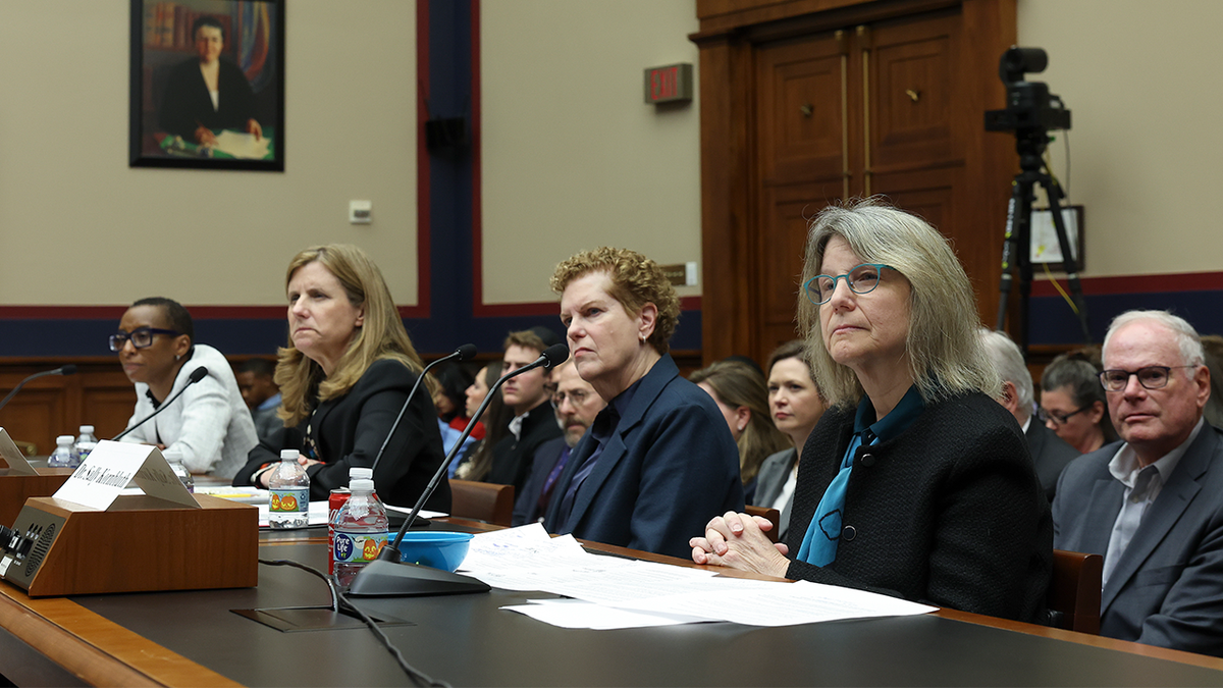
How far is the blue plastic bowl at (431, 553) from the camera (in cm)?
173.0
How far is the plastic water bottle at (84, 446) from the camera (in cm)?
369.3
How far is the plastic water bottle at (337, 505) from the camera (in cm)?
181.4
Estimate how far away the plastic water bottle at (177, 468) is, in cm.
376.2
